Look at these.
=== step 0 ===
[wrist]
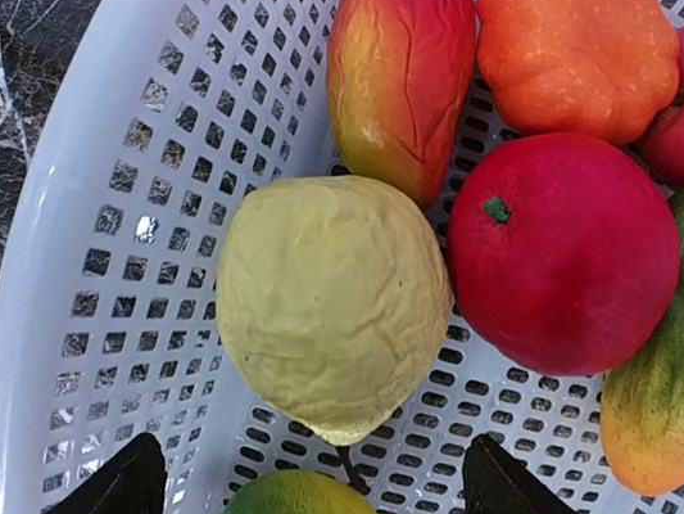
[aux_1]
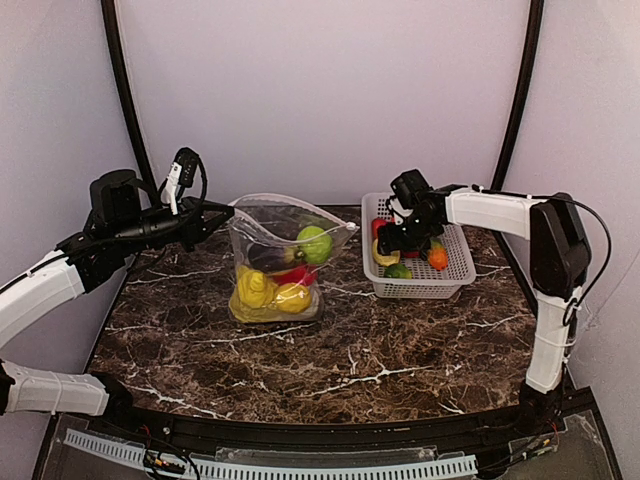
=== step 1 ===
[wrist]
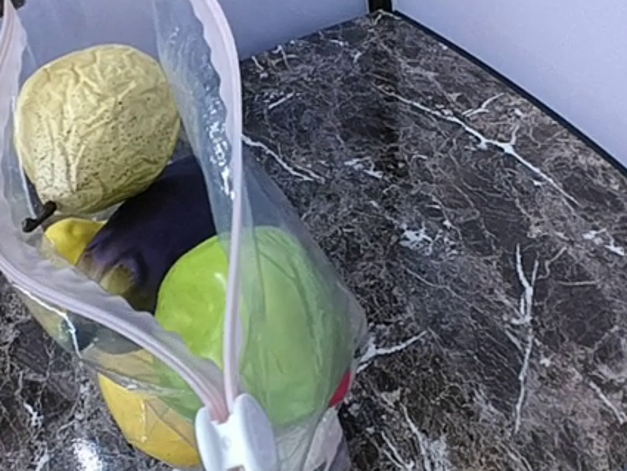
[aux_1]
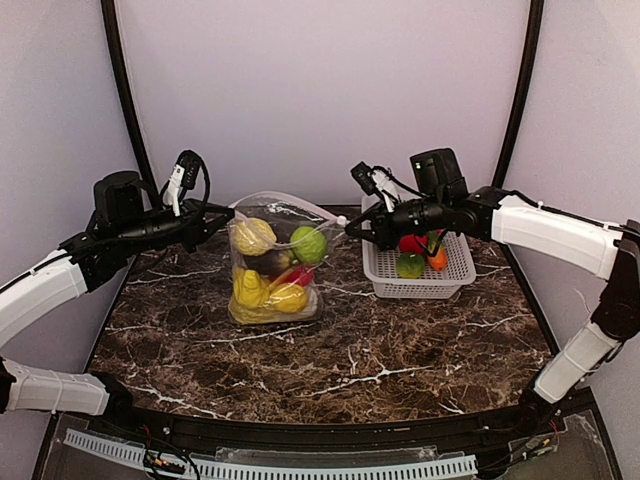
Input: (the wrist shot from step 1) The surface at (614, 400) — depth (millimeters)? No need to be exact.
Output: ~328 millimeters
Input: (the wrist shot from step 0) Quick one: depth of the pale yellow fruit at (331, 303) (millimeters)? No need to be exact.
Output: ~104 millimeters
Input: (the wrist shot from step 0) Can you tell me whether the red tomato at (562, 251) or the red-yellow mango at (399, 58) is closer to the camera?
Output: the red tomato
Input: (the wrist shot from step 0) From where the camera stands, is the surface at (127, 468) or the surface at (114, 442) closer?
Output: the surface at (127, 468)
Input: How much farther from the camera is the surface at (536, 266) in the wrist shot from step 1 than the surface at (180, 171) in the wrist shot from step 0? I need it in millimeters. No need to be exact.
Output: 307 millimeters
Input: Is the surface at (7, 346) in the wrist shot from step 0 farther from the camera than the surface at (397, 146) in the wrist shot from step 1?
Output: nope
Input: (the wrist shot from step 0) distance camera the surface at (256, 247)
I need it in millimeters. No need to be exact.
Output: ~107 millimeters
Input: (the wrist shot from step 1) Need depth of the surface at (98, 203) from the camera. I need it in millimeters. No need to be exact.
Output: ~180 millimeters
